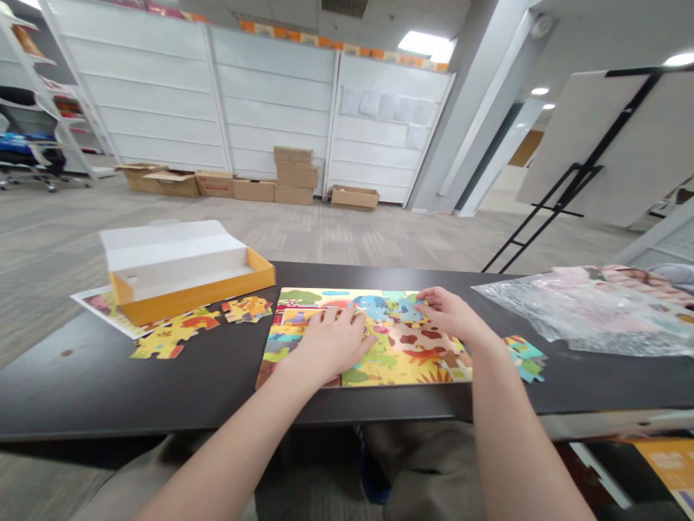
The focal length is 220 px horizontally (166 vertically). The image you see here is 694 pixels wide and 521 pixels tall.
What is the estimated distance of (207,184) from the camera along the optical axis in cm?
258.3

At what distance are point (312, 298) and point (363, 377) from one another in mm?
194

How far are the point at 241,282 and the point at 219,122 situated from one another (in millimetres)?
2809

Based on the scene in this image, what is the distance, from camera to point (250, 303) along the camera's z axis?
395 millimetres

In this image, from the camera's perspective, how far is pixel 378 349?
13.21 inches

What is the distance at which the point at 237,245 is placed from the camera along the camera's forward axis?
19.72 inches

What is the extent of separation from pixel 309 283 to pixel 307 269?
0.125 meters

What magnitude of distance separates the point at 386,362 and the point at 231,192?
2.970m

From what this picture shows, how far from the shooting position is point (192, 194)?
248.7 cm

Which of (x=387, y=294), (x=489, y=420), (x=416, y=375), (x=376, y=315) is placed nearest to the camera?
(x=489, y=420)

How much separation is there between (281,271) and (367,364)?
3.776 ft

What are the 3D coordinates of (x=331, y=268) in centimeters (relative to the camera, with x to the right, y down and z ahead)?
(-10.3, 7.2, 152.2)

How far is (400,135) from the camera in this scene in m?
2.512

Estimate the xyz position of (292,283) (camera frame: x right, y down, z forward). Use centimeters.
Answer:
(-34.7, 19.6, 141.4)

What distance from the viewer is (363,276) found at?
1.462m

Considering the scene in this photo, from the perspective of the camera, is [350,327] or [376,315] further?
[376,315]

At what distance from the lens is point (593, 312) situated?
453 mm

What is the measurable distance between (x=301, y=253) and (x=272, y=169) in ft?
4.887

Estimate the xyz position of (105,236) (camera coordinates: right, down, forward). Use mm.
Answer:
(-468, -61, 439)

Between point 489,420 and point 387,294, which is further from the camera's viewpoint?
point 387,294

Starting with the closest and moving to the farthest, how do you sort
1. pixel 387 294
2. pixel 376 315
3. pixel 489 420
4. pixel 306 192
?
pixel 489 420, pixel 376 315, pixel 387 294, pixel 306 192

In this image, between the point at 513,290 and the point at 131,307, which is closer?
the point at 131,307

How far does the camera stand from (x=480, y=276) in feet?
4.012
